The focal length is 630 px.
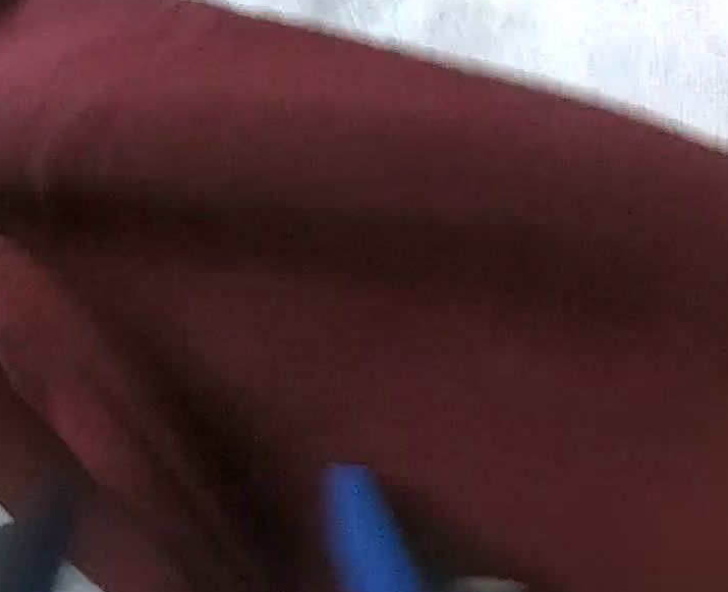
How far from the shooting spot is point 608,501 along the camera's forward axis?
13.4cm

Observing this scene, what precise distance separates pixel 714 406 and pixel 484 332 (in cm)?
6.2

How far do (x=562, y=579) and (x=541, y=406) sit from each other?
0.041 metres

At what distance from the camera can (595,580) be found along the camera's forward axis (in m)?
0.129

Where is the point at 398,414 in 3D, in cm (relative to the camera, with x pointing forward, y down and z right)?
(14.6, 2.7, 0.9)

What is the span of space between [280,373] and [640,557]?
0.328 ft

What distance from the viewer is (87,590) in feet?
0.516

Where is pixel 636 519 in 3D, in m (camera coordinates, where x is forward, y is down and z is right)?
(0.131, 0.049, 0.066)

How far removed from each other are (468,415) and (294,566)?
0.055 meters

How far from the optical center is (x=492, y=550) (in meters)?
0.136

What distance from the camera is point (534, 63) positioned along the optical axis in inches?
7.88

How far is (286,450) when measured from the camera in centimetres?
14.9

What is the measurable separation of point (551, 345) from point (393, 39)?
130 millimetres

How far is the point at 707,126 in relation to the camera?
0.580 feet

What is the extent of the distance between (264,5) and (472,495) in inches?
8.02

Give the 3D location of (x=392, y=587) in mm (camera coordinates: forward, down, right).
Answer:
(85, 42, 6)

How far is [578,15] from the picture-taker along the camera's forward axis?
0.674 feet

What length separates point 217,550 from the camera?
13.7 centimetres
